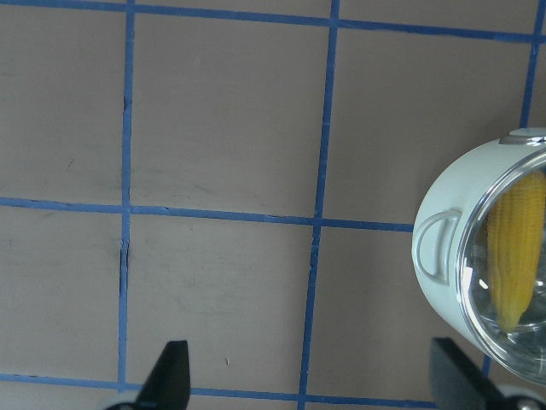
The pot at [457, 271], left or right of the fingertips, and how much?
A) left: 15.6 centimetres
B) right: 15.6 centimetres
B)
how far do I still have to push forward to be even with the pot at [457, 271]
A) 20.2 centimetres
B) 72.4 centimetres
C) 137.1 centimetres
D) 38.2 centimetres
A)
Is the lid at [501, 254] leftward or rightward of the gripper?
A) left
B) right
B)
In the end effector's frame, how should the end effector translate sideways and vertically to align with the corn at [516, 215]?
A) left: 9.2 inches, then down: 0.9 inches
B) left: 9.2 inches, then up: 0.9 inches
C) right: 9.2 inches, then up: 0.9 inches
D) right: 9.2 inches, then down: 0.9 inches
C)
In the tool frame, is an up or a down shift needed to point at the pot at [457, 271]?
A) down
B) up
A)
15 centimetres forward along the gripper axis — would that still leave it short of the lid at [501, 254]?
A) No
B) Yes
B)
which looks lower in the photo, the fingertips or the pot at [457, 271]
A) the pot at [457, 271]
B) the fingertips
B)
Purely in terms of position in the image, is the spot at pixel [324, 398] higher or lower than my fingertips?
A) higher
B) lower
B)
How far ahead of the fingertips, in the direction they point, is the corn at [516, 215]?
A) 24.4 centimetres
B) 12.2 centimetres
A)
